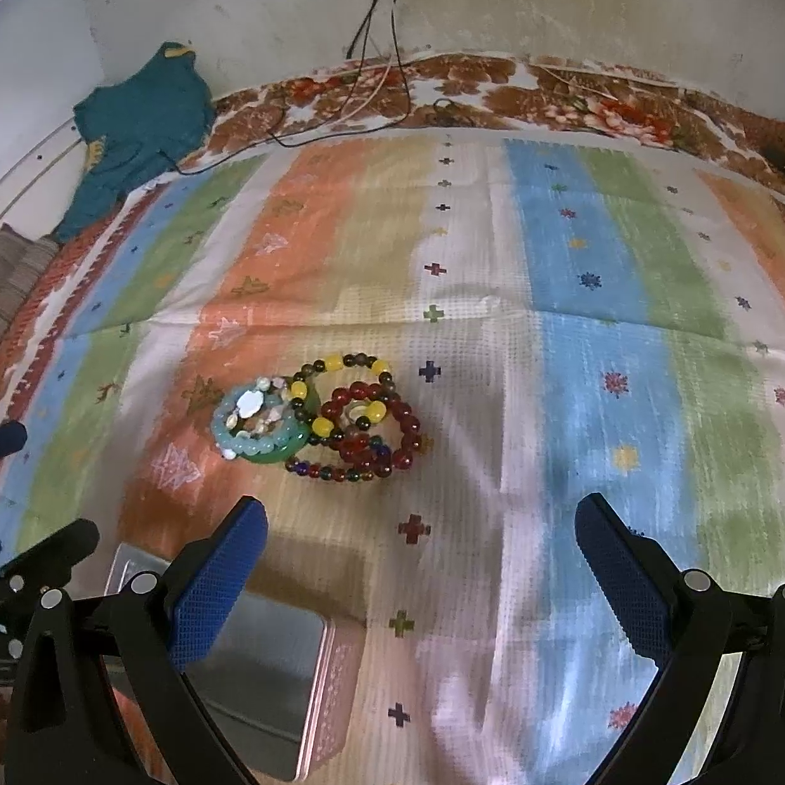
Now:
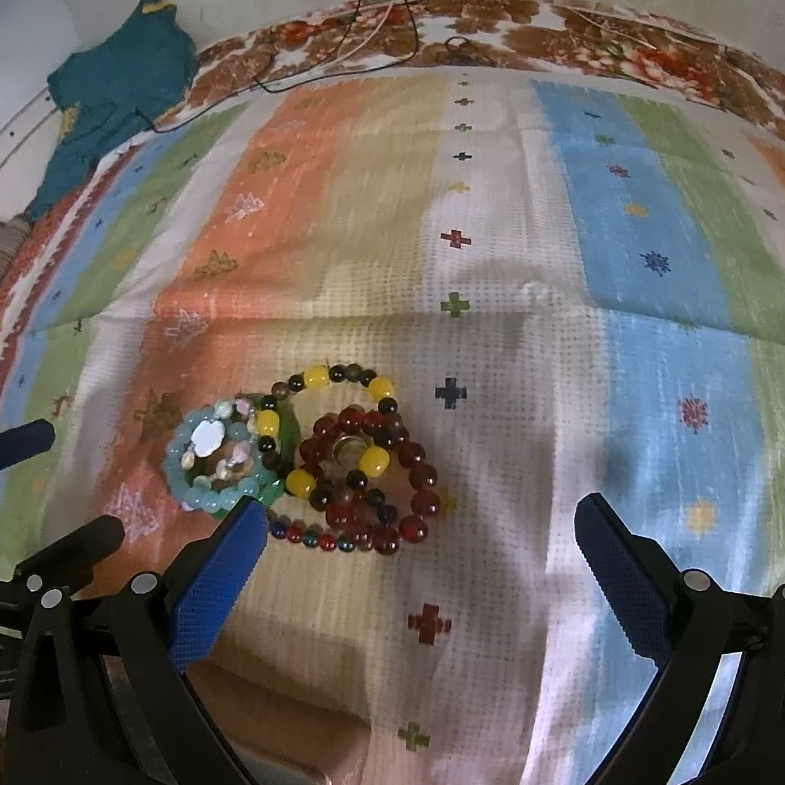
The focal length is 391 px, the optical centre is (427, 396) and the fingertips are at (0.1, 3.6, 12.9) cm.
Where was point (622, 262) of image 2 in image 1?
[561, 282]
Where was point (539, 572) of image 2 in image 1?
[495, 490]
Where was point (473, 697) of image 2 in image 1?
[448, 583]
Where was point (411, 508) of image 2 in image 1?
[401, 445]
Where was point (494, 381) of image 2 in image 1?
[460, 361]
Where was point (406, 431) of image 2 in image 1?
[398, 395]
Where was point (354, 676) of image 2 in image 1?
[355, 580]
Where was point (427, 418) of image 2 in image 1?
[413, 387]
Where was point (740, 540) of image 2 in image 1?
[665, 478]
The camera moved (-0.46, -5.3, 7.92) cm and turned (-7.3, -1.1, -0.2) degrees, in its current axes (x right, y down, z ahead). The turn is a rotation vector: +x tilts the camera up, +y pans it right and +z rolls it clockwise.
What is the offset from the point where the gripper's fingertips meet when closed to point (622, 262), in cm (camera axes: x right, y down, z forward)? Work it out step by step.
Match in image 1: (561, 282)
Lens distortion: too large to triangulate
Estimated depth ≈ 23.0 cm
Right of the camera ≈ 13.2 cm
Down from the camera ≈ -9.0 cm
Offset = (right, down, depth) - fingertips = (13.2, -9.0, 23.0) - (0.1, 3.6, 12.9) = (13.1, -12.6, 10.1) cm
If I closed now, would that point be between the fingertips? no
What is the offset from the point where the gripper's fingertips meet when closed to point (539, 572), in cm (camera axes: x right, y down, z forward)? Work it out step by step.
Match in image 1: (495, 490)
Lens distortion: too large to triangulate
Estimated depth ≈ 16.1 cm
Right of the camera ≈ 5.1 cm
Down from the camera ≈ 8.1 cm
Offset = (right, down, depth) - fingertips = (5.1, 8.1, 16.1) - (0.1, 3.6, 12.9) = (5.0, 4.5, 3.2) cm
If I closed now, would that point be between the fingertips? no
